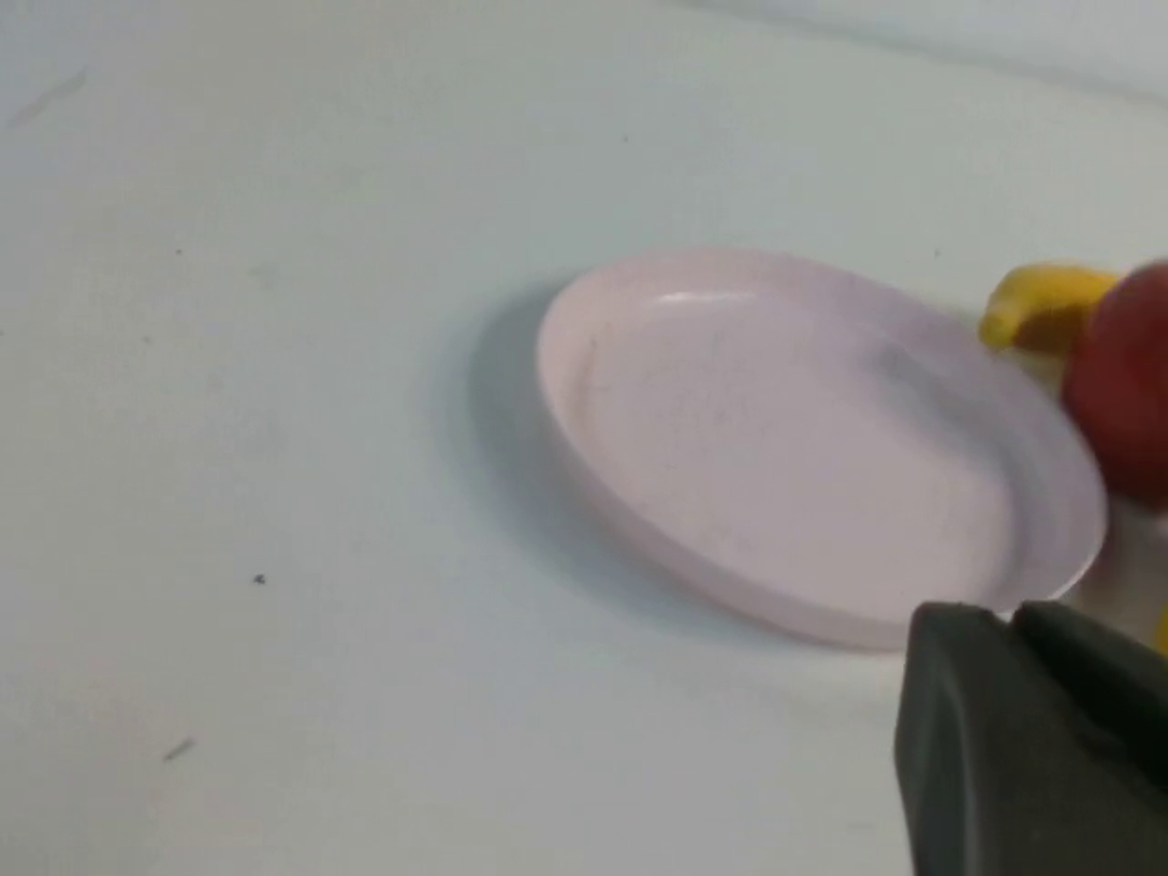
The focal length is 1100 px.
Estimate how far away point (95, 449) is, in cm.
30.6
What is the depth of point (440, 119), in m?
0.512
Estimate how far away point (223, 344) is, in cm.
35.3
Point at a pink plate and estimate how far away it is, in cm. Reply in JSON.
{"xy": [813, 448], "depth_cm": 36.7}
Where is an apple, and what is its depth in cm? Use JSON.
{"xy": [1123, 382], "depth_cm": 36.0}
